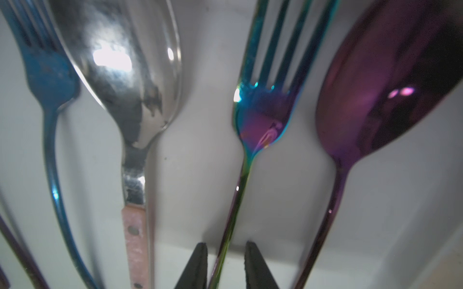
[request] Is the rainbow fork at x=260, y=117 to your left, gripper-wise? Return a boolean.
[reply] false
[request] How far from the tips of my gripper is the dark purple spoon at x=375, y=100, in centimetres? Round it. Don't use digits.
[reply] nine centimetres
